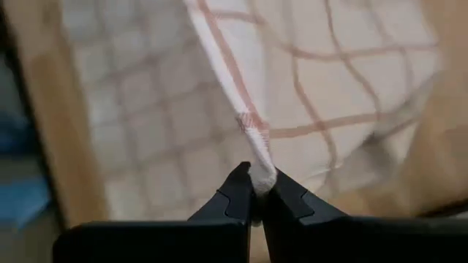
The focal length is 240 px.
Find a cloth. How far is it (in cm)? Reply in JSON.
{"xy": [303, 69], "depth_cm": 26.8}
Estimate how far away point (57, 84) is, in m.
0.336
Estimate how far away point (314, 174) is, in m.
0.255
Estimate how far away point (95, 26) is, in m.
0.334
